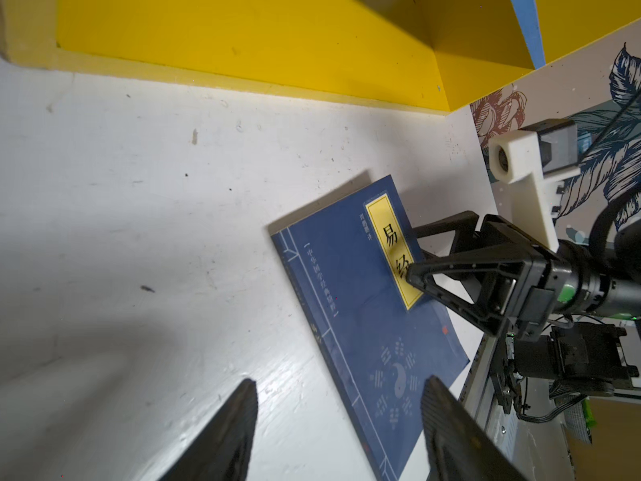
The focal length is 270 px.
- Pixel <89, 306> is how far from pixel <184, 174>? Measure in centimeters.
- About 6.4 centimetres.
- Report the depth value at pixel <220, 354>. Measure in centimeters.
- Around 13.5 centimetres.
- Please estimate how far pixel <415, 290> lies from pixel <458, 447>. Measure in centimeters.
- The distance is about 17.7 centimetres.
